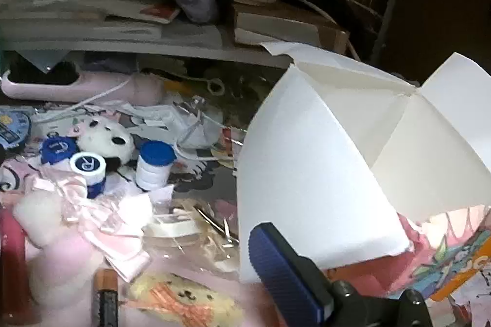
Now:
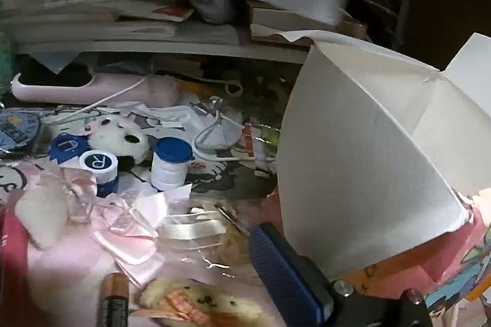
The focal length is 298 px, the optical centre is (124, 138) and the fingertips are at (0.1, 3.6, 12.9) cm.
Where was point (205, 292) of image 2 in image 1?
[185, 286]
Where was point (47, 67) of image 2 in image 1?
[36, 66]
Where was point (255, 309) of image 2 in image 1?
[229, 302]
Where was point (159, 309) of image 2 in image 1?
[145, 301]
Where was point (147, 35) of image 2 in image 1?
[133, 36]
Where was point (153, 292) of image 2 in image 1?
[140, 286]
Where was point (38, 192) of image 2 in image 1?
[32, 195]
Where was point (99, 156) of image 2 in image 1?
[88, 158]
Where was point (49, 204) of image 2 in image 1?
[44, 206]
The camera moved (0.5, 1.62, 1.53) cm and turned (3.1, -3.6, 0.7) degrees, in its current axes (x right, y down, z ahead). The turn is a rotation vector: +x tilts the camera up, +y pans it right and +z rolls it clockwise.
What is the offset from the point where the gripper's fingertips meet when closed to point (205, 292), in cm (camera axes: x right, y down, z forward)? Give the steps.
Match in image 1: (185, 286)
Lens distortion: large, but it mostly cancels out here
Without the rotation = (185, 286) rotated by (-3.1, 3.6, -0.7) degrees = (209, 308)
Shift in y = 308 - 292 = 16 px
Pixels from centre = 308 - 138 = 170 px
Depth = (focal length × move down - pixels from centre × move ahead) / shift = (298 × 1.62 - 170 × 1.53) / 16 = (482.76 - 260.1) / 16 = 222.66 / 16 = 13.9 cm
Right of the camera ≈ 4.3 cm
Down from the camera ≈ 8.2 cm
Offset = (right, down, depth) - fingertips = (4.3, 8.2, 13.9) - (0.1, 3.6, 12.9) = (4.2, 4.6, 1.0) cm
Between the fingers? no
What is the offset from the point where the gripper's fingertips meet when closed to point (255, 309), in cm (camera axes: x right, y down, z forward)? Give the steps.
Match in image 1: (229, 302)
Lens distortion: too large to triangulate
Depth ≈ 12.7 cm
Right of the camera ≈ 6.9 cm
Down from the camera ≈ 9.1 cm
Offset = (right, down, depth) - fingertips = (6.9, 9.1, 12.7) - (0.1, 3.6, 12.9) = (6.8, 5.5, -0.2) cm
Between the fingers? no
